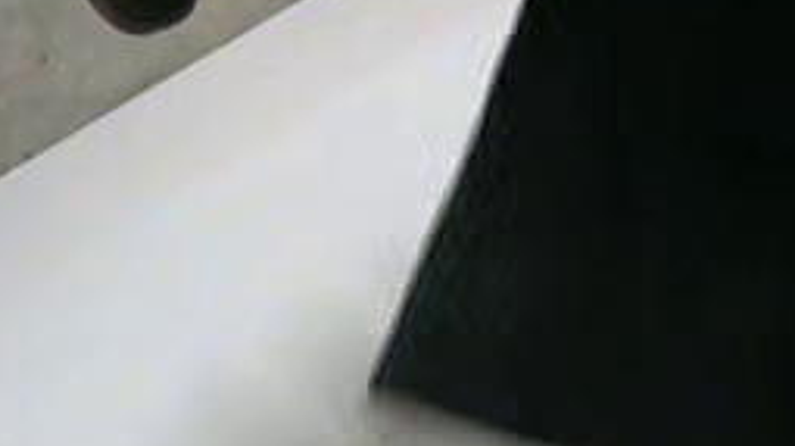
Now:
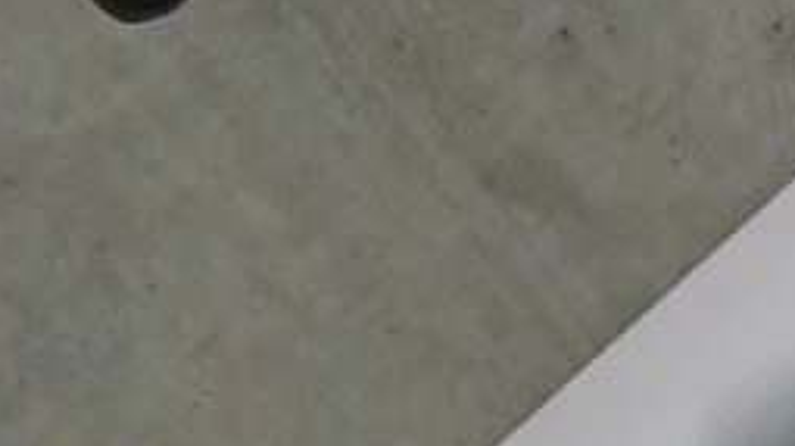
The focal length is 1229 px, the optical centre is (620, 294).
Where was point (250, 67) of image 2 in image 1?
out of view
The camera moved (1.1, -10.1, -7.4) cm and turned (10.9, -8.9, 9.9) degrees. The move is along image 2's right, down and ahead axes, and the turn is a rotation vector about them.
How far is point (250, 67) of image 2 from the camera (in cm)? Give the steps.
Same point in image 1: out of view, so can't triangulate
Depth: about 61.7 cm
